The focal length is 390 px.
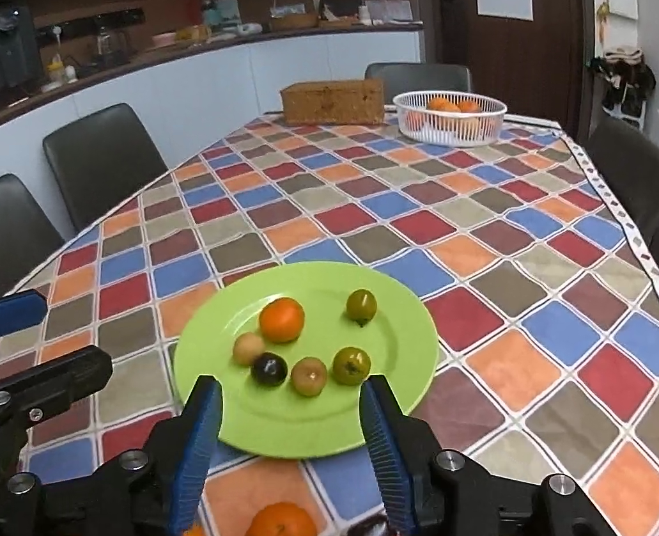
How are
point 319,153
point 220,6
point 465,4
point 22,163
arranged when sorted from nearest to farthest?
point 319,153 → point 22,163 → point 465,4 → point 220,6

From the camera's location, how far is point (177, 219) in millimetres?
584

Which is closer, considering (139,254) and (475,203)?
(139,254)

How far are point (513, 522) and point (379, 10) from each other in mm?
2260

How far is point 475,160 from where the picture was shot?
0.703m

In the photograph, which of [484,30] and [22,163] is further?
[484,30]

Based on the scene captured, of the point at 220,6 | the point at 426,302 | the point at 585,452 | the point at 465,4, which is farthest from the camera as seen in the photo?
the point at 220,6

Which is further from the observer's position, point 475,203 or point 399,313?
point 475,203

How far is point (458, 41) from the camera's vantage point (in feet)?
6.472

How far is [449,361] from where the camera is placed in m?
0.320

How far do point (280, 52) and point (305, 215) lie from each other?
67.59 inches

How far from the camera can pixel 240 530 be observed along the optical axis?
0.683 feet

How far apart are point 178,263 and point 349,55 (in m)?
1.726

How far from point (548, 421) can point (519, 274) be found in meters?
0.194

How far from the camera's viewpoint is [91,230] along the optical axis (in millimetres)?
593

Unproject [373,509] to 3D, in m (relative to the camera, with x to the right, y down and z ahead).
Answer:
(0.032, 0.154, 0.219)

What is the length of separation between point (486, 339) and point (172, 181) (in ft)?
2.124

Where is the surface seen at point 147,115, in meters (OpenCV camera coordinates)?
(-0.667, -0.581, 1.289)

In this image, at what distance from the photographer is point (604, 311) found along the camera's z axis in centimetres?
34.7

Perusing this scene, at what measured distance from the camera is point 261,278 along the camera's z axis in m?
0.403

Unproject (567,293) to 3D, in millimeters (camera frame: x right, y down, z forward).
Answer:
(261, 25, 375)

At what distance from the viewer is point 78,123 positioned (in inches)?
38.02

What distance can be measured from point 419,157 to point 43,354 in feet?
2.257
